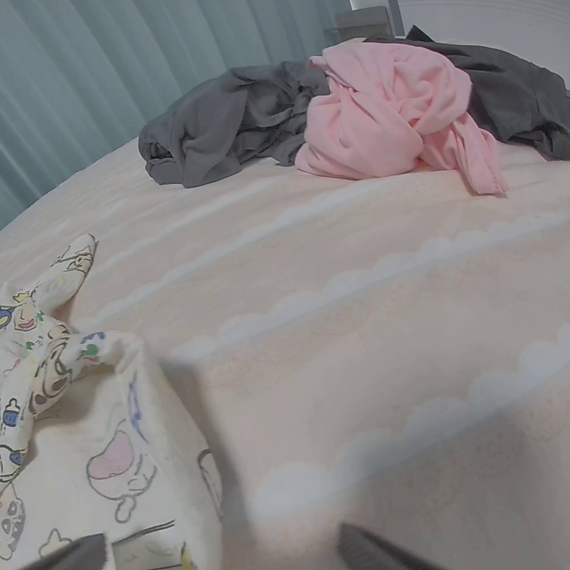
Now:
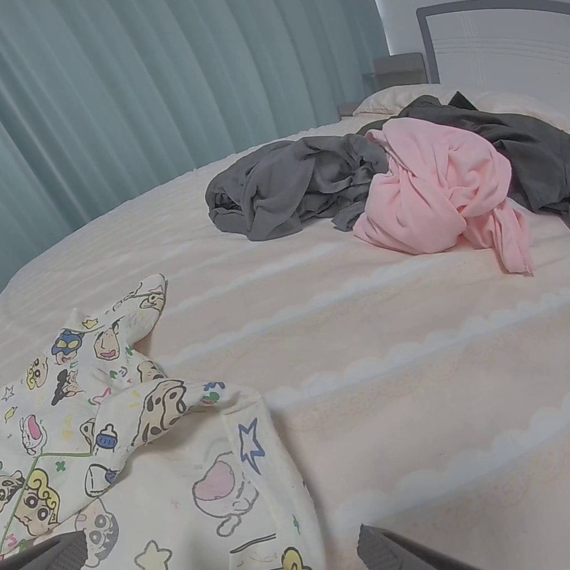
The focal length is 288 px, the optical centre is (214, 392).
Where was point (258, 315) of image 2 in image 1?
[181, 260]
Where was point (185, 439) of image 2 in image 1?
[88, 408]
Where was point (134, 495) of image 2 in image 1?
[40, 477]
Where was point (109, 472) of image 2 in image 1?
[13, 453]
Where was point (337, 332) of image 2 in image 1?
[266, 268]
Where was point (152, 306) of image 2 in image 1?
[77, 268]
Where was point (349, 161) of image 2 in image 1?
[286, 90]
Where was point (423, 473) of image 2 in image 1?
[373, 433]
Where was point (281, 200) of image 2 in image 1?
[211, 138]
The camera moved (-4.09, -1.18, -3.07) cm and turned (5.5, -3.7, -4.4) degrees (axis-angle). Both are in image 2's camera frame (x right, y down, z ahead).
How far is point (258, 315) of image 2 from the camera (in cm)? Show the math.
Same point in image 1: (181, 260)
Lens distortion: too large to triangulate
Depth ~ 23.6 cm
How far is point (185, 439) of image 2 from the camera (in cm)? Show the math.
Same point in image 1: (88, 408)
Lens distortion: too large to triangulate
Depth ~ 18.6 cm
